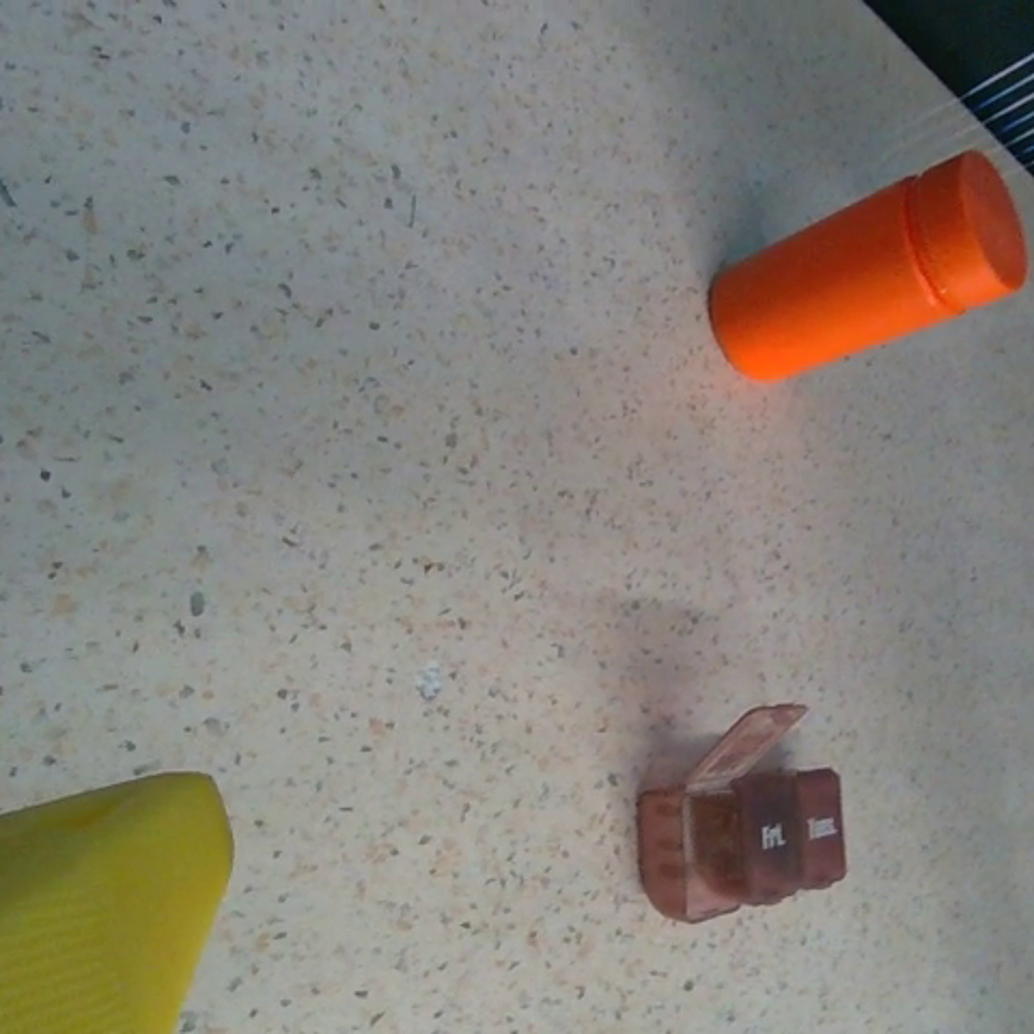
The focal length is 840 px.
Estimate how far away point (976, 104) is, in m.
0.622
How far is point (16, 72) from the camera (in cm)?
18.9
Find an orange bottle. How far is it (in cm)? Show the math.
Position in the image: (920, 253)
Endpoints: (721, 343), (1015, 210)
Size in the image = sqrt((1015 - 721)**2 + (343 - 210)**2) = 323 px
Actual size ~ 11.6 cm
Distance = focal length * actual size / size in the image = 840 * 11.6 / 323 = 30.2 cm
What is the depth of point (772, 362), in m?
0.339
